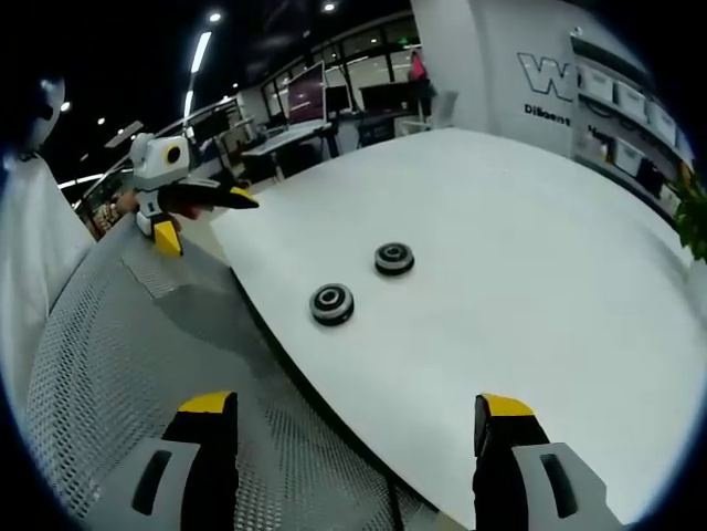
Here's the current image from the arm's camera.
[request] Is the point at (513, 186) or the point at (514, 241) the nearer one?
[reply] The point at (514, 241)
[request] Give me the depth of the point at (238, 116).
[reply] 3501 mm
[request] Please tell me whether the point at (400, 82) or the point at (524, 256) is farther from the camera.
[reply] The point at (400, 82)
